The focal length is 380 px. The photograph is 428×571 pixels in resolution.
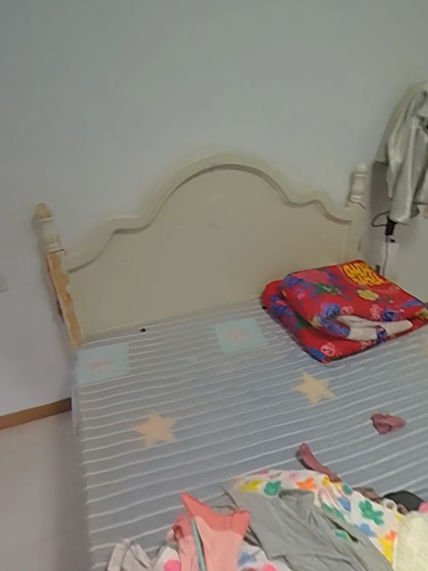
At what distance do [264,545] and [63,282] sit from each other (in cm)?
132.6

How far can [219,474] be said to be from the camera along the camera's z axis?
118.7cm

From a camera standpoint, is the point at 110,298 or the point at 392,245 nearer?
the point at 110,298

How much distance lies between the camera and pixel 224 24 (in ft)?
3.575

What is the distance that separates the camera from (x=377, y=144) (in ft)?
6.465

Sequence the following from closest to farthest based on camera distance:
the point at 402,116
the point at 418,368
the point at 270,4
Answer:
the point at 270,4 → the point at 418,368 → the point at 402,116

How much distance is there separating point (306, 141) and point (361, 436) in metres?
1.277

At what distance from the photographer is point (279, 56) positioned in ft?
4.648

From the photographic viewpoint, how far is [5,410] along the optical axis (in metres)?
1.947

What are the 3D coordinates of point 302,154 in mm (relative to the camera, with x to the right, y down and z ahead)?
(419, -615, 1812)

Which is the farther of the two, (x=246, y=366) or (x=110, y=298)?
(x=110, y=298)

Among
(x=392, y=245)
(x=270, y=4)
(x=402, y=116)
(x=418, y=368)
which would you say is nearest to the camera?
(x=270, y=4)

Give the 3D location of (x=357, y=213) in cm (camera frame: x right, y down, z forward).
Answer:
(75.6, -37.7, 202.8)

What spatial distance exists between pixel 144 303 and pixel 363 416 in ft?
3.554

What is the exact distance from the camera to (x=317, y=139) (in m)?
1.817

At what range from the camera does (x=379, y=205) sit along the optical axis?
2.049 metres

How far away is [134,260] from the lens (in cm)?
176.4

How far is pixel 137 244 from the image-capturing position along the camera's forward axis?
1.721 metres

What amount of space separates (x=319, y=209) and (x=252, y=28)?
3.111 feet

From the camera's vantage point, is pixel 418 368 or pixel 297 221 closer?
pixel 418 368

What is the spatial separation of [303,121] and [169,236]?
786 millimetres

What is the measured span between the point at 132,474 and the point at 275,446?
461 mm

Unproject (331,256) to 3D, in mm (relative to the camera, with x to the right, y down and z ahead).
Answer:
(648, -158, 2124)
